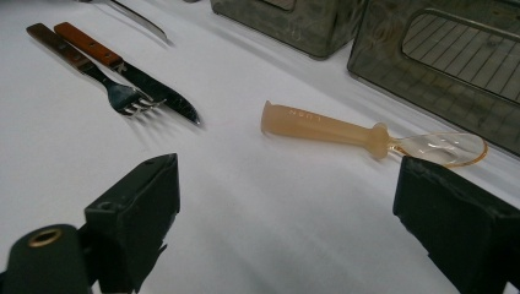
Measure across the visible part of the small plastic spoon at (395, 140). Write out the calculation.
Physical size ≈ 13.8 cm
Opposite edges: (261, 119), (483, 155)
Size in the image = √((483 − 261)² + (155 − 119)²) = 225 px
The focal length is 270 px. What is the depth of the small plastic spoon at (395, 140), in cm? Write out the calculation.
Distance from the camera = focal length × physical size / size in the image = 270 × 13.8 / 225 = 16.6 cm
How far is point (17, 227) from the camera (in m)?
0.138
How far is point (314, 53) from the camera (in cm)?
22.7
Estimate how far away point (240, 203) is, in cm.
14.5
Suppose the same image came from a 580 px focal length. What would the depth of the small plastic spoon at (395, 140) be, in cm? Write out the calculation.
Distance from the camera = focal length × physical size / size in the image = 580 × 13.8 / 225 = 35.6 cm
